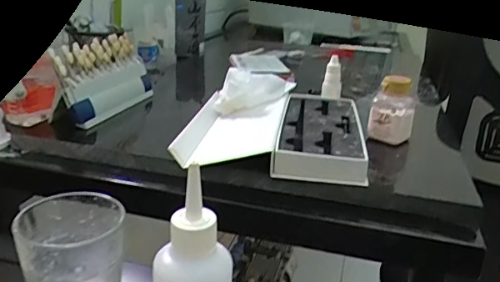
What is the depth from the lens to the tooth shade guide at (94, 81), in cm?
58.2
